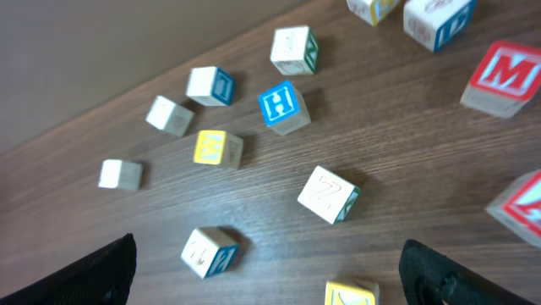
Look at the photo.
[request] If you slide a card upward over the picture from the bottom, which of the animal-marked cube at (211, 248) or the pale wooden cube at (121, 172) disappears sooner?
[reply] the animal-marked cube
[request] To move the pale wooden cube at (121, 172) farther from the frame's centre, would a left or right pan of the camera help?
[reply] right
